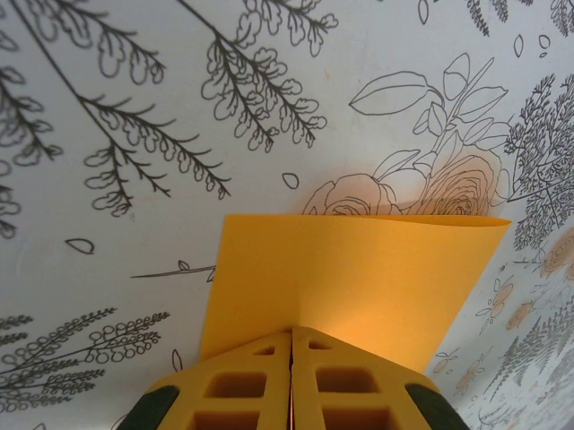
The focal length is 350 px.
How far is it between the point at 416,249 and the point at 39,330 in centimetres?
8.9

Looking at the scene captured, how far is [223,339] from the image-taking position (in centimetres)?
8.1

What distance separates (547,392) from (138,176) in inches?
16.75

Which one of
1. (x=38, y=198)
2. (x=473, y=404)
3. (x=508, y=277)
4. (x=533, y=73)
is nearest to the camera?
(x=38, y=198)

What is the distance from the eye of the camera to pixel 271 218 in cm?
7.0

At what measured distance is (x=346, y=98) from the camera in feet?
0.219

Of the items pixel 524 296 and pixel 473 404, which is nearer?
pixel 524 296

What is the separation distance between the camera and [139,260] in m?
0.061

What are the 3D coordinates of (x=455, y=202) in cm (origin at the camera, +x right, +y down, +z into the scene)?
(5.0, -0.4, 10.1)

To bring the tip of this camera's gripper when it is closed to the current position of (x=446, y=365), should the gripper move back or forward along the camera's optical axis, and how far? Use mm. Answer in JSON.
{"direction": "forward", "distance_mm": 69}

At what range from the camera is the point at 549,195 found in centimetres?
13.1

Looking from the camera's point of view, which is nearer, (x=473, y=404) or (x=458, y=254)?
(x=458, y=254)

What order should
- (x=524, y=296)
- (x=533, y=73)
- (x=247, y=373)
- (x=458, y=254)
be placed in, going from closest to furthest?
(x=247, y=373) → (x=533, y=73) → (x=458, y=254) → (x=524, y=296)

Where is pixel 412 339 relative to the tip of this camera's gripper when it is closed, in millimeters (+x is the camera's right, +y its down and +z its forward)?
(45, 10, 33)

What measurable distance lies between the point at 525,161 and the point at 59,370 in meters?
0.134

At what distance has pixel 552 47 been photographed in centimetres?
9.1

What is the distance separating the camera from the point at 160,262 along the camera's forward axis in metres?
0.063

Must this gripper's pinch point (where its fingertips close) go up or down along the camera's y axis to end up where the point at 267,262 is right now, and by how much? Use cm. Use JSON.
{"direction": "up", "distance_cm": 2.5}

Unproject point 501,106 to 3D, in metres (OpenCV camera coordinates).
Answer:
(0.057, -0.028, 0.091)

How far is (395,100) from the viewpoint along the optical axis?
7.3 cm

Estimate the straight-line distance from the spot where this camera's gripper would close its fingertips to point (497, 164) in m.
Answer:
0.080

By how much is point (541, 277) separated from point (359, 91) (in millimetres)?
160

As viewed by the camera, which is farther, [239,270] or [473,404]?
[473,404]

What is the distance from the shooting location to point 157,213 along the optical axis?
5.9 centimetres

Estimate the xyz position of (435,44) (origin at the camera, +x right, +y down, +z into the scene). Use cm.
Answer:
(3.1, -3.5, 7.1)

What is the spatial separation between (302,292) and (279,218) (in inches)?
0.93

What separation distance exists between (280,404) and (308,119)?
5.0cm
